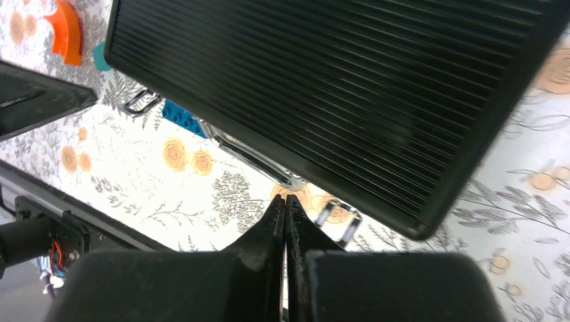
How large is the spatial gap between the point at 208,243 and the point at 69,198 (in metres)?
0.27

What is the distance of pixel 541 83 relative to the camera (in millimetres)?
175

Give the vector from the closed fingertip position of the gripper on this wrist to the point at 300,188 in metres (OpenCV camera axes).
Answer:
(0.012, 0.003, 0.106)

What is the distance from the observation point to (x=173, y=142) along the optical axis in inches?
12.60

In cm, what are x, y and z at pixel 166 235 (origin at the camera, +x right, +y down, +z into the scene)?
(-14.5, 8.5, 34.6)

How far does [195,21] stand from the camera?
0.20 metres

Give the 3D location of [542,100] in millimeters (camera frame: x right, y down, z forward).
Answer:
(156, -39, 176)

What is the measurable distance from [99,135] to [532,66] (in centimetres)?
43.7

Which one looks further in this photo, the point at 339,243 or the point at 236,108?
the point at 339,243

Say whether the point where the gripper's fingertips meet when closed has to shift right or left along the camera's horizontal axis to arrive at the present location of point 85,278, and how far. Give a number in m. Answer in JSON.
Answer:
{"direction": "left", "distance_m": 0.022}

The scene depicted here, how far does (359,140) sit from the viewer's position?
6.50 inches

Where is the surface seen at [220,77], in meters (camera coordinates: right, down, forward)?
(-0.047, -0.060, 0.202)

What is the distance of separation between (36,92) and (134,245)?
215 mm

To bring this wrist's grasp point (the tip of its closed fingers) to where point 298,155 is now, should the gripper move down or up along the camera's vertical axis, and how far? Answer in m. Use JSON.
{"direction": "up", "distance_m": 0.024}

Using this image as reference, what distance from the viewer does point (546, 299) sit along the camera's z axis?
0.19m

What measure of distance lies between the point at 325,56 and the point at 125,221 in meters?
0.34

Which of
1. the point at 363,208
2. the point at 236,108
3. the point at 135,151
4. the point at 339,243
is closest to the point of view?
the point at 363,208

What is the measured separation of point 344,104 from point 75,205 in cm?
44.7

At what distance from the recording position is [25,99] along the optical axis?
23.7 centimetres

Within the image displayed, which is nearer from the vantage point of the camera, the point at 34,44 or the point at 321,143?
the point at 321,143

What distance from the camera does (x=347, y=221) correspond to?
24.2cm

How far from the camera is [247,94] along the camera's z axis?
19.4cm

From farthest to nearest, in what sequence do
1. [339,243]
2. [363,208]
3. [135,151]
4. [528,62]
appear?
[135,151], [339,243], [363,208], [528,62]

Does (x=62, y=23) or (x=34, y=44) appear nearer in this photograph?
(x=62, y=23)

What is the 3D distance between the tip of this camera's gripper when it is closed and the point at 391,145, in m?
0.06

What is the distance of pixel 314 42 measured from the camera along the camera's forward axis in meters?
0.17

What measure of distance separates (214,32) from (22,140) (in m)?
0.48
